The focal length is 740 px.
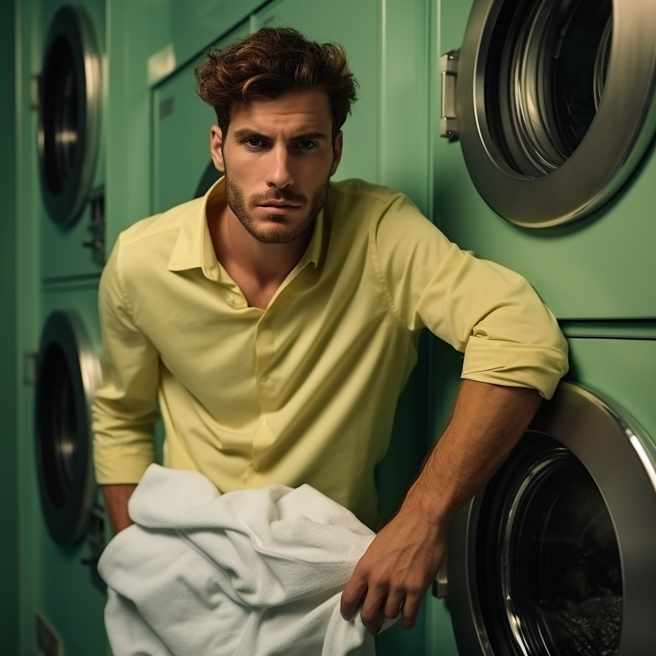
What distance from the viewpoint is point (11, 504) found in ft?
9.16

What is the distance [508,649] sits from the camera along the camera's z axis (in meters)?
1.12

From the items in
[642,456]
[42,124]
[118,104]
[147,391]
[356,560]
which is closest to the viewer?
[642,456]

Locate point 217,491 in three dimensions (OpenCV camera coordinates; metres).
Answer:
(-0.19, 0.27, 1.24)

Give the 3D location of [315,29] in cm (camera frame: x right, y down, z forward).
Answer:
(-2, -58, 143)

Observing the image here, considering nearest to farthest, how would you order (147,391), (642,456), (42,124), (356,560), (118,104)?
(642,456)
(356,560)
(147,391)
(118,104)
(42,124)

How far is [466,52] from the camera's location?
1.12 metres

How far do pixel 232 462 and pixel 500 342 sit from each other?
0.59 metres

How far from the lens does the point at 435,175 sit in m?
1.24

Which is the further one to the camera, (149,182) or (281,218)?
(149,182)

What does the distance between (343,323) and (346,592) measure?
43 centimetres

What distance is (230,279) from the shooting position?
129 cm

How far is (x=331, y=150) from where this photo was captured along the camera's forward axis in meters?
1.21

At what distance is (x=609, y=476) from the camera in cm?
89

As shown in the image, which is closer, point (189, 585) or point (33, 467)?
point (189, 585)

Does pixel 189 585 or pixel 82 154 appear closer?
pixel 189 585

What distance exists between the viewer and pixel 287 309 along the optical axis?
1.26 m

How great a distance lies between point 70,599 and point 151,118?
5.11ft

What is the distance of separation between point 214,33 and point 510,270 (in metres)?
1.10

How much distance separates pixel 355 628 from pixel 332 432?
0.33 metres

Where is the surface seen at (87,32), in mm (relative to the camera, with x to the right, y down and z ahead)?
(-719, -884, 2209)

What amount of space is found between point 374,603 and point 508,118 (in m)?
0.73

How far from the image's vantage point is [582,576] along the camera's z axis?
3.47 ft
